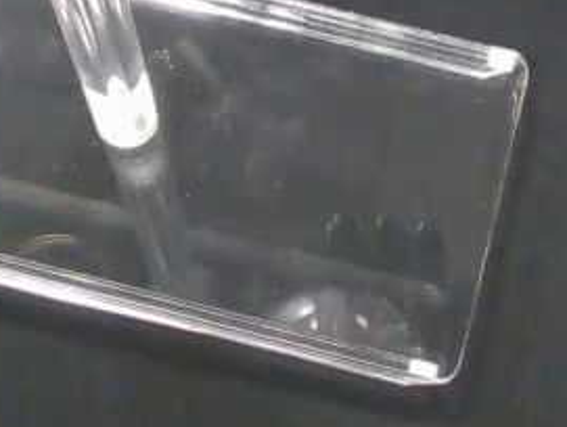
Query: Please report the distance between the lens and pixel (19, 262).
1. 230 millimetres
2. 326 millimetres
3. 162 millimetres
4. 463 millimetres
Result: 2.
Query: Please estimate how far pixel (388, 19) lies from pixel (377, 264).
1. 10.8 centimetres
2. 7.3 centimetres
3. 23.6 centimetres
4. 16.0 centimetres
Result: 2.
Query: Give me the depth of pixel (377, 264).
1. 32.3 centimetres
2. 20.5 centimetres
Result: 1.
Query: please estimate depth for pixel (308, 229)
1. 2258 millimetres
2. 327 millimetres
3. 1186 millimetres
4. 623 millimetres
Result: 2.
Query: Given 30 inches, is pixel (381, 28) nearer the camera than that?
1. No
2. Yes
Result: 2.
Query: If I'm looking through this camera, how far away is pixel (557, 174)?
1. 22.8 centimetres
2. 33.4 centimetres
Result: 2.
